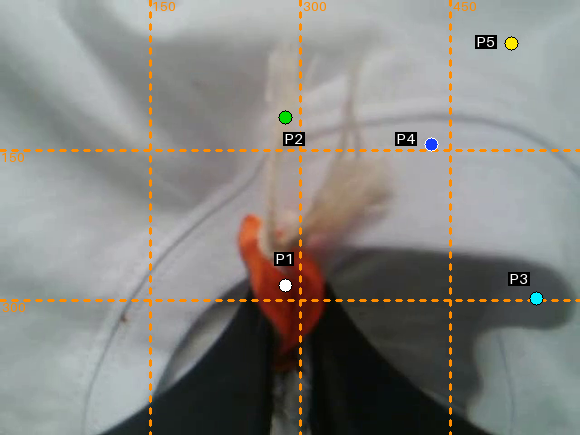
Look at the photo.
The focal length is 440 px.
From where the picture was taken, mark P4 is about ten centimetres away.
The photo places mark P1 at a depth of ten centimetres.
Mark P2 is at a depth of ten centimetres.
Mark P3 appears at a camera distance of eleven centimetres.
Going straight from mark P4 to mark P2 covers three centimetres.
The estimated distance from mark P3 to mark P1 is six centimetres.
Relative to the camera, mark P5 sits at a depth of ten centimetres.
